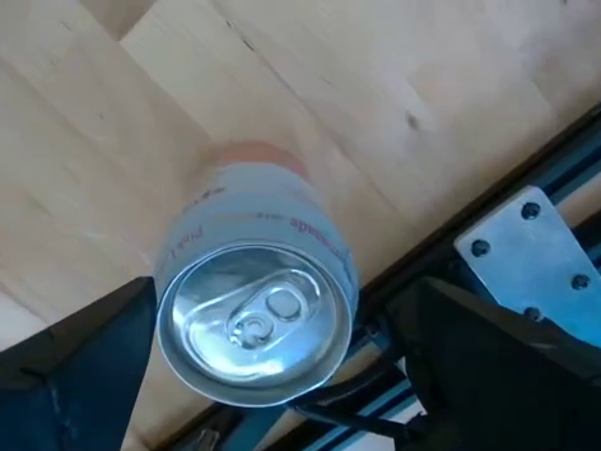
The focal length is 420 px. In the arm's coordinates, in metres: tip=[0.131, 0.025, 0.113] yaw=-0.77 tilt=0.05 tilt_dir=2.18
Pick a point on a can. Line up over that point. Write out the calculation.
Can: pixel (257, 279)
Where the gripper would land: (292, 281)
Error right in the picture ≈ -0.010 m
Error up in the picture ≈ 0.000 m
Picture right, in the arm's axes = (cos(yaw), sin(yaw)) = (cos(-0.77), sin(-0.77)) = (0.718, -0.696)
Picture up, in the arm's axes = (-sin(yaw), cos(yaw)) = (0.696, 0.718)
Move = error right × picture right + error up × picture up = -0.010 × (0.718, -0.696) + 0.000 × (0.696, 0.718) = (-0.007, 0.007) m
Target = tip + move = (0.131, 0.025) + (-0.007, 0.007) = (0.124, 0.032) m
Length of the move = √((-0.007)² + 0.007²) = 0.010 m
Already lined up (within 0.02 m)? 0.010 < 0.02, so yes
